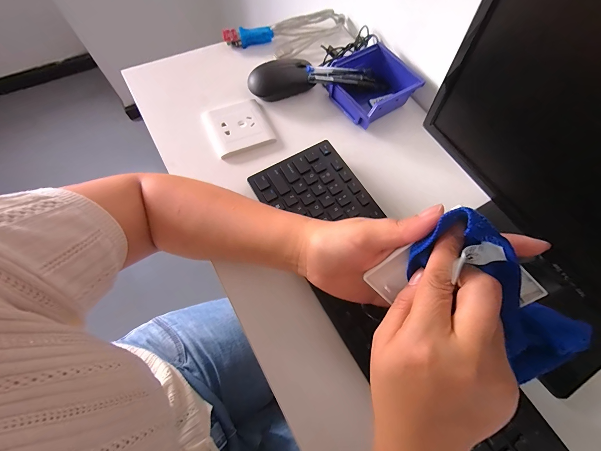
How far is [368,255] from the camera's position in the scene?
7.96 inches

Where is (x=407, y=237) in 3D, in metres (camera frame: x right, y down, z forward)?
(0.073, 0.008, 0.186)

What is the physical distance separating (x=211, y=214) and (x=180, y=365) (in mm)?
287

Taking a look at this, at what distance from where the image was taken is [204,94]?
42.8 cm

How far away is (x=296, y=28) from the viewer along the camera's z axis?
48.8cm

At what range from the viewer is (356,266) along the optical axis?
209 millimetres

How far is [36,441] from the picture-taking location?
169 mm

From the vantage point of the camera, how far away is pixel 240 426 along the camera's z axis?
1.346 ft

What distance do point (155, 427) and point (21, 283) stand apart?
18.0 cm

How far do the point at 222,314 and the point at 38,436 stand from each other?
1.035ft

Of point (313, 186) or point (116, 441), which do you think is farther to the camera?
point (313, 186)

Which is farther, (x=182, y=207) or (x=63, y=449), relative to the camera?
(x=182, y=207)

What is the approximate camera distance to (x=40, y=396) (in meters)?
0.18

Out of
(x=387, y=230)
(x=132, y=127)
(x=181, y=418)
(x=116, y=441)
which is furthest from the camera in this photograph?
(x=132, y=127)

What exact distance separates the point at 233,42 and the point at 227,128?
0.19 metres

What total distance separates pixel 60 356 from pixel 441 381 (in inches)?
9.98

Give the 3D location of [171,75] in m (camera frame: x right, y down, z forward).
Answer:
(-0.207, -0.240, 0.432)

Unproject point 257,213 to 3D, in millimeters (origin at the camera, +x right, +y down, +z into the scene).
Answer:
(-42, -12, 263)

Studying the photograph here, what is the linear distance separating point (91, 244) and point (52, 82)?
168.7 centimetres

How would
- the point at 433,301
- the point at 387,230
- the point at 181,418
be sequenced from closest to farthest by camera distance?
the point at 433,301
the point at 387,230
the point at 181,418

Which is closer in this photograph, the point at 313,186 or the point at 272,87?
the point at 313,186

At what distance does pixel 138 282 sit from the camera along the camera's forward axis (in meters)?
0.60

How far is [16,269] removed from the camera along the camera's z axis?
17.1 centimetres
